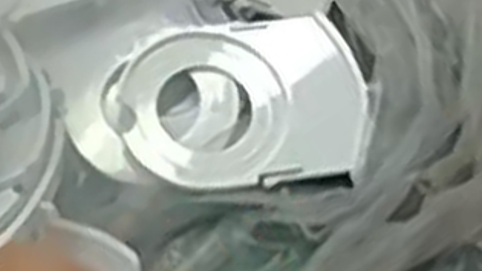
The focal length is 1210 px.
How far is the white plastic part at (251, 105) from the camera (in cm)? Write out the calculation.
Edge pixels: (105, 117), (369, 97)
Physical size: about 8.2 cm
Size in pixels = sqrt((369 - 105)^2 + (117 - 97)^2) = 265 px
Depth = focal length * physical size / size in pixels = 1210 * 8.2 / 265 = 37.4 cm
